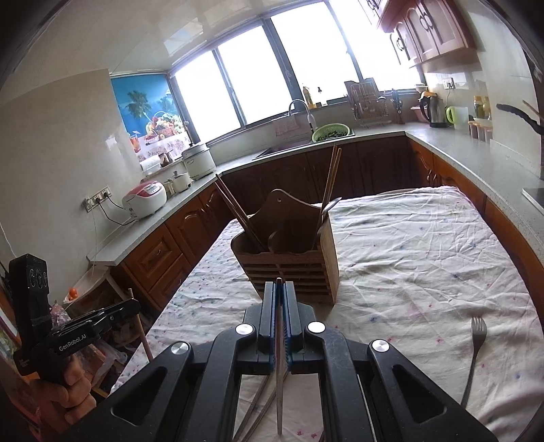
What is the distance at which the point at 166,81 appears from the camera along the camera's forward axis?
179.9 centimetres

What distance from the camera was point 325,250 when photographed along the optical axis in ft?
0.923

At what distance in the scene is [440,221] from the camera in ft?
1.244

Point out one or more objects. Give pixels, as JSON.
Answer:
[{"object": "thin metal utensil handle", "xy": [279, 374]}, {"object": "fork", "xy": [474, 354]}]

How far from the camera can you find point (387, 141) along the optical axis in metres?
1.124

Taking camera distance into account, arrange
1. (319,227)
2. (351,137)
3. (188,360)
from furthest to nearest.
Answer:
(351,137) > (319,227) > (188,360)

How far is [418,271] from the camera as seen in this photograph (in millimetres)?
307

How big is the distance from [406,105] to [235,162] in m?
1.630

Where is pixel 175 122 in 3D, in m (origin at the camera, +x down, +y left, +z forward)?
(-1.315, 1.189, 2.018)

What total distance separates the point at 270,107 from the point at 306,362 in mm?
2311

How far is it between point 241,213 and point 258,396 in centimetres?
29.7

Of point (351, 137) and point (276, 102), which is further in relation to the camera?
point (276, 102)

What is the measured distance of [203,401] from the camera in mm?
40

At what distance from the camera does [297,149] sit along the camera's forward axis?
53.74 inches

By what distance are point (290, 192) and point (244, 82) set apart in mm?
1419

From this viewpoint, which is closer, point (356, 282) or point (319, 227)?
point (319, 227)

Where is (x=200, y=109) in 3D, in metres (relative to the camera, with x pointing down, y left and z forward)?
(-1.505, 0.927, 2.098)

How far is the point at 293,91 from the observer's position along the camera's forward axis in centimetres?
173.6
